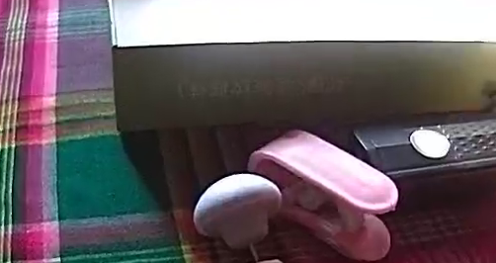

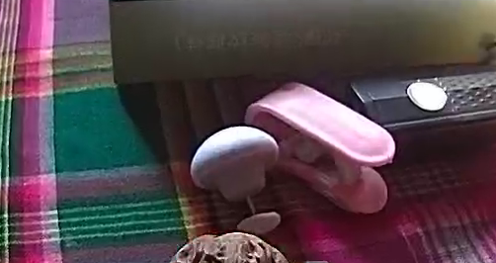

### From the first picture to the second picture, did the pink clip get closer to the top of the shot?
yes

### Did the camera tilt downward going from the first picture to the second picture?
yes

